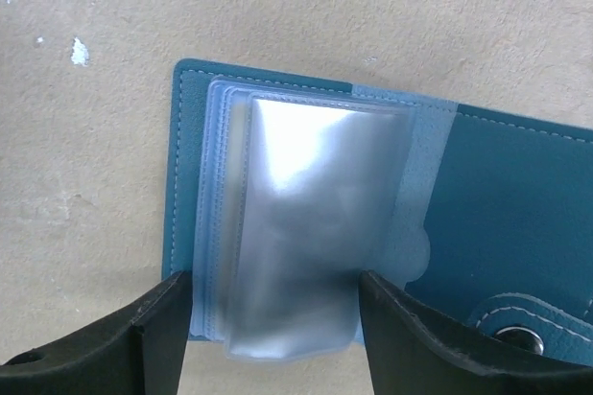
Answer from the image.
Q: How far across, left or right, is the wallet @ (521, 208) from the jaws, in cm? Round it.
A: Close to 8 centimeters right.
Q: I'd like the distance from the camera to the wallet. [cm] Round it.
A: Estimated at 13 centimeters.
